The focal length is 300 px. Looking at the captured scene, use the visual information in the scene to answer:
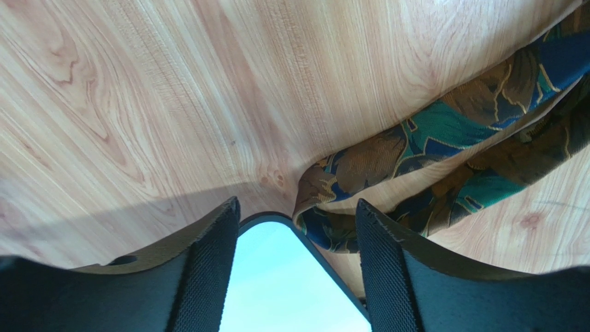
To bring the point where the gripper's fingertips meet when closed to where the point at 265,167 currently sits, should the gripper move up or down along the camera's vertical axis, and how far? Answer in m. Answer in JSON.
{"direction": "up", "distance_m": 0.020}

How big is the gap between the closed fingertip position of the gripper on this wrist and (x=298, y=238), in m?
0.061

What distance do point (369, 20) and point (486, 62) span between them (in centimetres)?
5.9

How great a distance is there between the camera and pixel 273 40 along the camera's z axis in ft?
0.472

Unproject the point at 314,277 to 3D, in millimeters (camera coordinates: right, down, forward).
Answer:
(11, 80, 219)

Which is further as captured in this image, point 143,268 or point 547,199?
point 547,199

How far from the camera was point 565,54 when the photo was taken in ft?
0.394

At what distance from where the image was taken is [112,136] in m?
0.197

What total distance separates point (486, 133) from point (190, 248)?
138 millimetres

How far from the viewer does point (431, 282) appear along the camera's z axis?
0.065 m

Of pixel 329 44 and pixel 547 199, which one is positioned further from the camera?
pixel 547 199

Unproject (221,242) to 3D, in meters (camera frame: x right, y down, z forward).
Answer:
(-0.030, 0.028, 0.113)

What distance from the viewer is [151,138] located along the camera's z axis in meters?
0.194

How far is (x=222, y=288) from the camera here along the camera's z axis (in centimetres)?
11.7

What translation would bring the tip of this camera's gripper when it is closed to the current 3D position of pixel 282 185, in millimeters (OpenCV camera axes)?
(-11, -8, 56)

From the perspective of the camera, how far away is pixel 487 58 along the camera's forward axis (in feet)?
0.447

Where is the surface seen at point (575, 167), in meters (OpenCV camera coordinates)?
(0.155, -0.001, 0.167)

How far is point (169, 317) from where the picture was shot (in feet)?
0.229

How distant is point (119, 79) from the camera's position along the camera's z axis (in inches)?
6.65

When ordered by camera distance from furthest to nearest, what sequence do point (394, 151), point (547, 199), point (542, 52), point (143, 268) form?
point (547, 199), point (394, 151), point (542, 52), point (143, 268)

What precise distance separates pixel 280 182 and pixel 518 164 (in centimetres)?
13.8

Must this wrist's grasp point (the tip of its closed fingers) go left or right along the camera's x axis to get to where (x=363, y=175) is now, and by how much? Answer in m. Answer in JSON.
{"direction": "right", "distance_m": 0.037}

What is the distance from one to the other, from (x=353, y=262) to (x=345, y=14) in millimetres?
192

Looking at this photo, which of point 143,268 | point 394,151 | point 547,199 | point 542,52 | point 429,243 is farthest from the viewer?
point 547,199

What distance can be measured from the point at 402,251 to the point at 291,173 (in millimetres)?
121

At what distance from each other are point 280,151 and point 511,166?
5.11 inches

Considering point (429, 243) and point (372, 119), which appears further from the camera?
point (372, 119)
